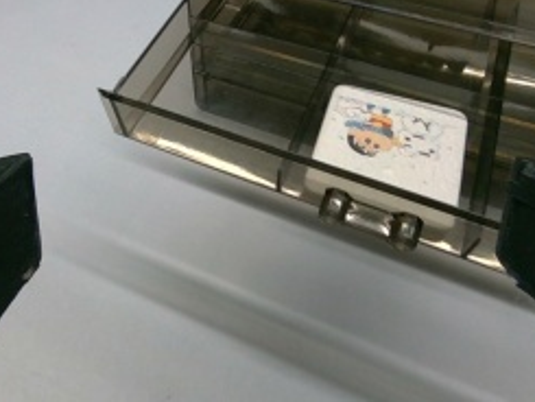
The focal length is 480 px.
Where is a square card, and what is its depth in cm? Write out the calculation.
Position in the image: (389, 136)
Opposite edges: (326, 116), (461, 160)
Size in the image = sqrt((461 - 326)^2 + (160 - 116)^2) = 142 px
Physical size: about 5.6 cm
Depth = focal length * physical size / size in the image = 480 * 5.6 / 142 = 18.9 cm
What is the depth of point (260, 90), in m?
0.267
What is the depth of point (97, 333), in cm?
22.2
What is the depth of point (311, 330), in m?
0.221
